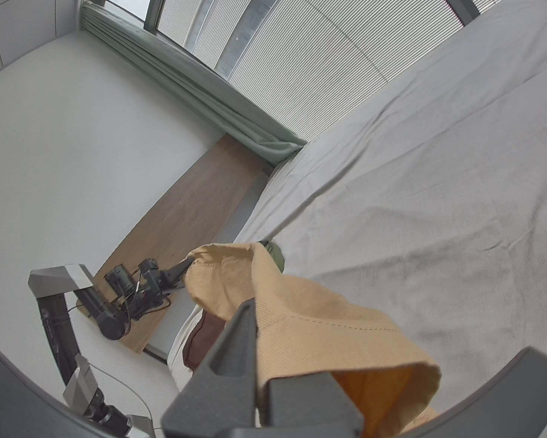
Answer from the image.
point (x=119, y=105) depth: 0.981 m
direct distance point (x=181, y=211)–point (x=216, y=70): 1.020 m
nearer to lens (point (x=132, y=266) / point (x=311, y=141)): Point (x=132, y=266)
point (x=290, y=164) distance from lens: 1.224 m
point (x=181, y=211) distance from viewpoint: 1.040 m
point (x=122, y=62) depth estimate: 1.034 m
